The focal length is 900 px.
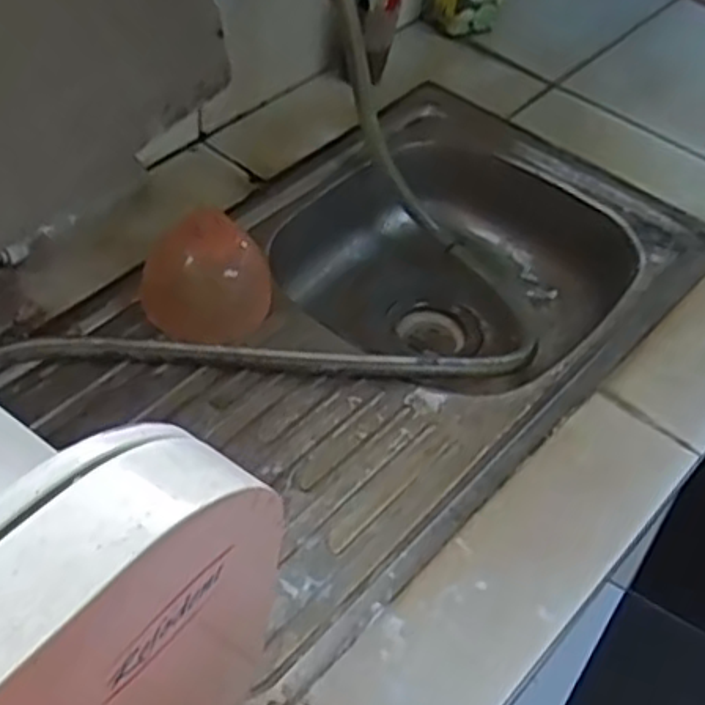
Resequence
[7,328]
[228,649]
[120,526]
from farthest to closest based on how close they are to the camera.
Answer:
1. [7,328]
2. [228,649]
3. [120,526]

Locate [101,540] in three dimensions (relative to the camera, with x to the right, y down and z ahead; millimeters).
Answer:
(-79, 59, 271)

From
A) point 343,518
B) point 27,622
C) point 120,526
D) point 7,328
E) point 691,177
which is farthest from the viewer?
point 691,177

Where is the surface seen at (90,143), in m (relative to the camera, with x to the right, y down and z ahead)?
(-0.233, -0.182, 0.803)

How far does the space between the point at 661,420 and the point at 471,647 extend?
0.283 m

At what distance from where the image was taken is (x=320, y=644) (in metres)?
0.619

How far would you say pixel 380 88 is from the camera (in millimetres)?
1154

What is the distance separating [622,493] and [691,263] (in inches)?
12.08

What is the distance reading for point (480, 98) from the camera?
1.117m

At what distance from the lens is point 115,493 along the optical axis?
0.935 ft

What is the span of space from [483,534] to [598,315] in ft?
1.139

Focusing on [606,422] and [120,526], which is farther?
[606,422]

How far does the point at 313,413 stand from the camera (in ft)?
2.551

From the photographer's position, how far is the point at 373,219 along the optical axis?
3.451 ft

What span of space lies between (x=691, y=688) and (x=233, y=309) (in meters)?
1.136

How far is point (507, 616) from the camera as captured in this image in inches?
26.00

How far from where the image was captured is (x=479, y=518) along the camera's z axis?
71.1cm

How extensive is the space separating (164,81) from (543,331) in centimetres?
46.9

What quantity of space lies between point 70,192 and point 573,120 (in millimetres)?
601

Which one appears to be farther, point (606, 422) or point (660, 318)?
point (660, 318)

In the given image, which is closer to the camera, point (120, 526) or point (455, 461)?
point (120, 526)

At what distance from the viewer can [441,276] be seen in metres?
1.069

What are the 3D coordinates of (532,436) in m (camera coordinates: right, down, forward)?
(0.153, 0.075, 0.778)
